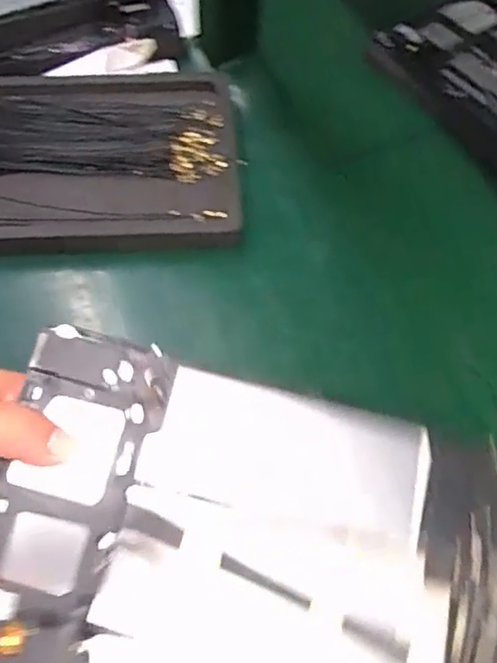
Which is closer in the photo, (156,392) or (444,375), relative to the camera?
(156,392)

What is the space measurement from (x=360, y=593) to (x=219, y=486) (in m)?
0.081

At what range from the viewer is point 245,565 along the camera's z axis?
285 millimetres

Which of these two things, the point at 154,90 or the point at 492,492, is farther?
the point at 154,90

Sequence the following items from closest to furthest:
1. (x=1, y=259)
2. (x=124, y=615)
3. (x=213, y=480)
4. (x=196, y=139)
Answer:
(x=124, y=615)
(x=213, y=480)
(x=1, y=259)
(x=196, y=139)

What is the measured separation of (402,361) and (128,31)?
34.6 centimetres

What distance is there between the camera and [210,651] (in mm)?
275

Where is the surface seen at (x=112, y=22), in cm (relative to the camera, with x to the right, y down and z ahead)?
(-11.3, -25.7, 50.9)

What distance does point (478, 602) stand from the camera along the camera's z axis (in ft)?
0.984

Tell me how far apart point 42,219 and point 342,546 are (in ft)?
0.961

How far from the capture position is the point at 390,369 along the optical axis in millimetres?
452

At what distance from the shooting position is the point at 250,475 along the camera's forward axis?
11.76 inches

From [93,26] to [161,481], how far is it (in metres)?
0.393

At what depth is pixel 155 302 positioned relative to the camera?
455 millimetres

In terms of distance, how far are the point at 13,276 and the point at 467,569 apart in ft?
1.105

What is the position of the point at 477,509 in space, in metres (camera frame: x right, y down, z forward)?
(0.114, 0.088, 0.316)

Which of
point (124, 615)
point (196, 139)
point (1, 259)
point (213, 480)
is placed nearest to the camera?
point (124, 615)

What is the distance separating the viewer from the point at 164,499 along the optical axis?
29.0 centimetres

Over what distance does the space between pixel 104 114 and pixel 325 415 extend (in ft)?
1.025

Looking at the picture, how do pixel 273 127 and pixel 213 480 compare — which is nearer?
pixel 213 480

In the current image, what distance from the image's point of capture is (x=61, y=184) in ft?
1.477

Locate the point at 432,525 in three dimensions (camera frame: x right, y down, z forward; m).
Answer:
(0.089, 0.094, 0.310)

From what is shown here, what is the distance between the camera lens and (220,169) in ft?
1.493
